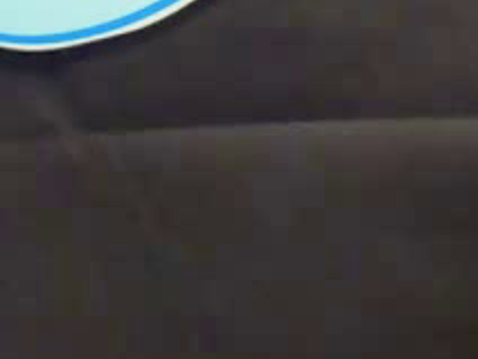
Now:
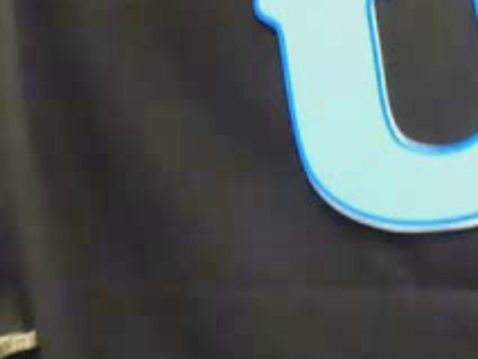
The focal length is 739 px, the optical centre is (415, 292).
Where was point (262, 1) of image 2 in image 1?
out of view
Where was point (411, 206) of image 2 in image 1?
[58, 11]
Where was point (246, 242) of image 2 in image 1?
out of view
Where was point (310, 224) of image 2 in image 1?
out of view
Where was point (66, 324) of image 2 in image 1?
out of view
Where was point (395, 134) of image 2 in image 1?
out of view
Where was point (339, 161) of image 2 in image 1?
out of view
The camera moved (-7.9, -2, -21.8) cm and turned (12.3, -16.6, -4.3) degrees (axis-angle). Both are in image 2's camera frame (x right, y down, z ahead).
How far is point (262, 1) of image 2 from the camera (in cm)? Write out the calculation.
Same point in image 1: out of view, so can't triangulate
Estimated depth ≈ 70.2 cm
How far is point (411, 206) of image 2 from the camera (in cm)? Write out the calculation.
Same point in image 1: (58, 11)
Lens distortion: too large to triangulate
Estimated depth ≈ 68.0 cm
